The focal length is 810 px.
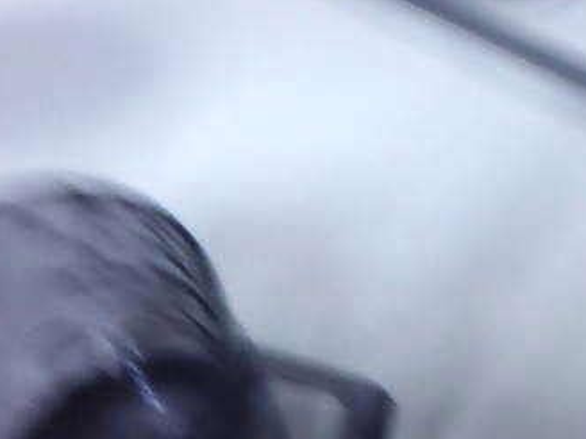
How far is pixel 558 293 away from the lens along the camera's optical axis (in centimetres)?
23.3

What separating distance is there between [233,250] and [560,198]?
10.7cm

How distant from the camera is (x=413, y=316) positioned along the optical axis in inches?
9.37

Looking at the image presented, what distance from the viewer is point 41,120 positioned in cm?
32.0

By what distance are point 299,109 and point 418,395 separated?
12.3 centimetres

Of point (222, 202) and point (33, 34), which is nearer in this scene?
point (222, 202)

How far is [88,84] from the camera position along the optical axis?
32.8 cm

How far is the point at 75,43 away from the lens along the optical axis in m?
0.344

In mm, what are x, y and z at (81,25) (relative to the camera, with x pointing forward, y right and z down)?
(351, -85, -79)

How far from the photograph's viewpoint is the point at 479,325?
23.2 cm

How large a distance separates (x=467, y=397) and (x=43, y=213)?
12.1cm

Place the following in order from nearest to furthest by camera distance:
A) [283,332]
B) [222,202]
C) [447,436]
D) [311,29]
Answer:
[447,436], [283,332], [222,202], [311,29]

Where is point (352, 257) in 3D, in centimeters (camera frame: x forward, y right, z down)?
(25.6, 1.9, 1.2)

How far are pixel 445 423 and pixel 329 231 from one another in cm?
7.7

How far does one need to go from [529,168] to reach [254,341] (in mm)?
106

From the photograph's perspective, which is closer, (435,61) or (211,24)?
(435,61)

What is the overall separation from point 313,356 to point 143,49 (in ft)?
0.522

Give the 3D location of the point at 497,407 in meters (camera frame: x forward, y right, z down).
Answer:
(0.216, 0.056, 0.052)

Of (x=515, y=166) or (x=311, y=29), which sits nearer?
(x=515, y=166)

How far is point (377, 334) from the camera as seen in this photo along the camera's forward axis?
0.237m

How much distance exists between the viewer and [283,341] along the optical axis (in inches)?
9.51

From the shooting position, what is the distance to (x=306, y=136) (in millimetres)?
291

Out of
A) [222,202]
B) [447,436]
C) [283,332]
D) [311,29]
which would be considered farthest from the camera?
[311,29]
